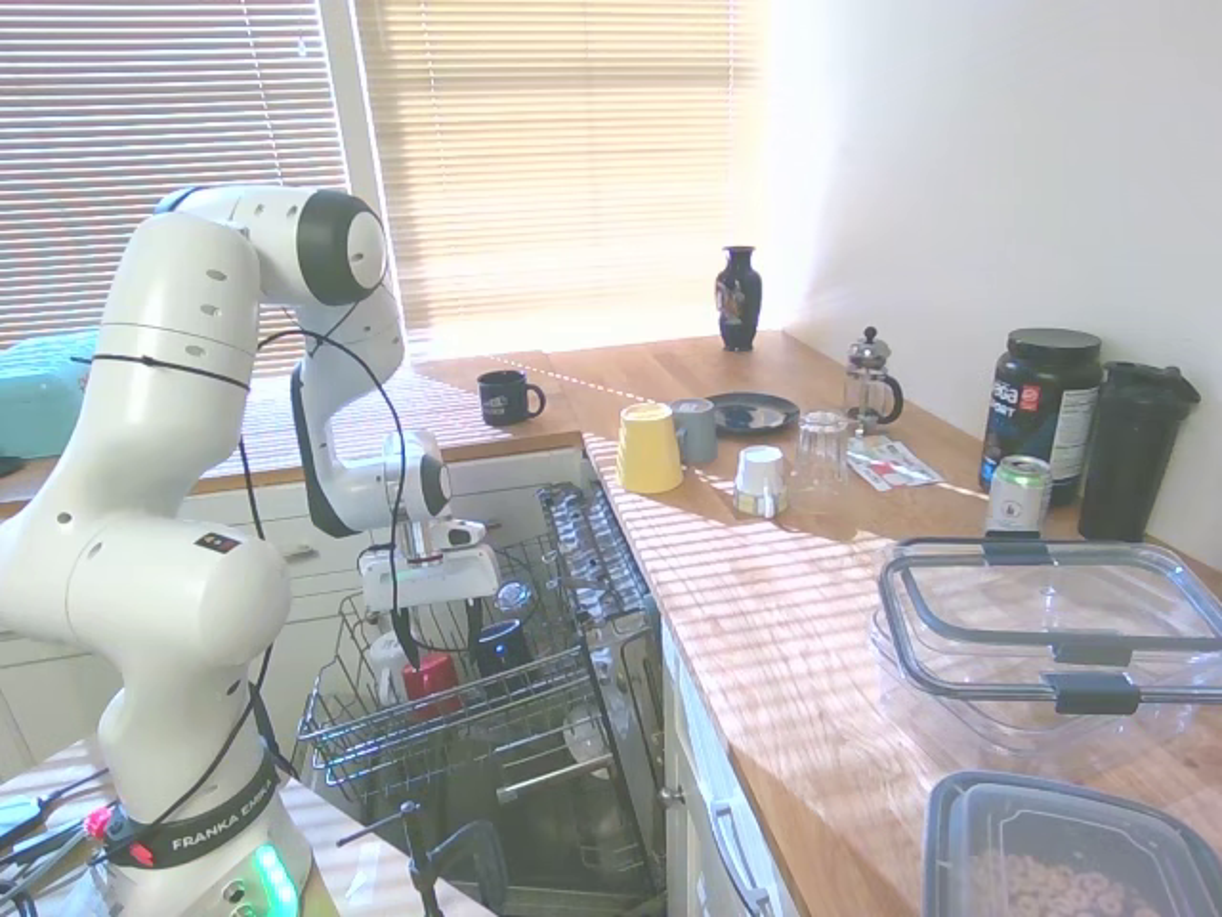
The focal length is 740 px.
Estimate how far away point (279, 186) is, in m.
0.67
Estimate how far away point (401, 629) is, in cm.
110.3
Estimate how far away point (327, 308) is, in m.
0.78
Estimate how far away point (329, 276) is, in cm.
65.5
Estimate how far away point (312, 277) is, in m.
0.66
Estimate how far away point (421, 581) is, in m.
1.09
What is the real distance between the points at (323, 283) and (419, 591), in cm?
55.5
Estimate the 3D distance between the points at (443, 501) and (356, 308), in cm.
30.9
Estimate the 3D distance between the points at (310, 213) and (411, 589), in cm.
60.4
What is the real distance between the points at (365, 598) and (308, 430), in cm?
31.2
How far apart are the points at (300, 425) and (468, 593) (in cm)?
35.1
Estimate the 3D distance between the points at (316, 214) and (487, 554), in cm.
56.8
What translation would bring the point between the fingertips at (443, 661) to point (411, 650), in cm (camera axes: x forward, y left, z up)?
-1.1, 4.6, 2.0
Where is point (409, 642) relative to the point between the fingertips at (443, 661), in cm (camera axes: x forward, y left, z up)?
-1.2, 4.8, 3.2
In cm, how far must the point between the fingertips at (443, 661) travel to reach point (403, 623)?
8.4
